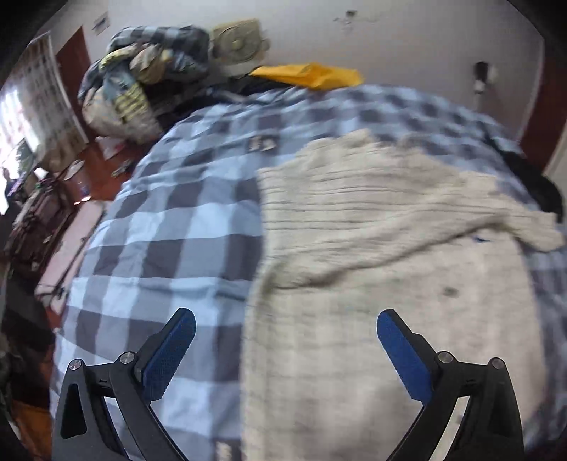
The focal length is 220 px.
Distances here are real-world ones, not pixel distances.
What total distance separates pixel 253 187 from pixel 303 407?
35.6cm

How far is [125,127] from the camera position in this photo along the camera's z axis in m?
0.924

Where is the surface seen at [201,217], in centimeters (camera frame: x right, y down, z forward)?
(-15.2, -5.0, 36.0)

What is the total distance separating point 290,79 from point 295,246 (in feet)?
2.237

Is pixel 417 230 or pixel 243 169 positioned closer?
pixel 417 230

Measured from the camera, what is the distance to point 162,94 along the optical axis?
105.4 cm

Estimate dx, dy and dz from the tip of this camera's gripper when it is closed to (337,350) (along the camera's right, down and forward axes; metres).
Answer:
(0.058, 0.084, 0.094)

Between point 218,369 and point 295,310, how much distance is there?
0.402 ft

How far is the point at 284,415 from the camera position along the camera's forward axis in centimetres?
18.8

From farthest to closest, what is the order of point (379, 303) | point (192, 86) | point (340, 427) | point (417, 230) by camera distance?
point (192, 86) > point (417, 230) > point (379, 303) > point (340, 427)

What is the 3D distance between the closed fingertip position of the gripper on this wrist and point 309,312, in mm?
131

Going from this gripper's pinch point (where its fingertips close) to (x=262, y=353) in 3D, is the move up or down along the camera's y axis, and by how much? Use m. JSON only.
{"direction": "down", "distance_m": 0.088}

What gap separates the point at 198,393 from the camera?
8.20 inches

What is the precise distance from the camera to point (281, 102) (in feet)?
1.952

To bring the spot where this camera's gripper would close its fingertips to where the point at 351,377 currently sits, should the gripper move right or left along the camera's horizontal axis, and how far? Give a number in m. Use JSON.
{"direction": "right", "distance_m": 0.072}

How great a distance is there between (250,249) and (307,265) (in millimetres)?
93

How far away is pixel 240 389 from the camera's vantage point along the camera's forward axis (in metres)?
0.208

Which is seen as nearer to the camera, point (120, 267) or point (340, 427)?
point (340, 427)

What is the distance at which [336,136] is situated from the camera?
47.1 centimetres

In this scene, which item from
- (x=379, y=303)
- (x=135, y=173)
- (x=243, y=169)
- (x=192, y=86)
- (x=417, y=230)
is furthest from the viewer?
(x=192, y=86)

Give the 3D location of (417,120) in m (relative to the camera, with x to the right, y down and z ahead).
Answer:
(0.423, -0.408, 0.534)

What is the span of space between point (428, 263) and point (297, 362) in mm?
225

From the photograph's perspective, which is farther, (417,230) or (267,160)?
(267,160)

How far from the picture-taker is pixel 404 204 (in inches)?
12.79

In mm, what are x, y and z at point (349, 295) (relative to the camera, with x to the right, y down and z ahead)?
(75, 60, 250)

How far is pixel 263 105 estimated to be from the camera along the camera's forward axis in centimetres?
60.0

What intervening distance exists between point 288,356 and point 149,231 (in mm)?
331
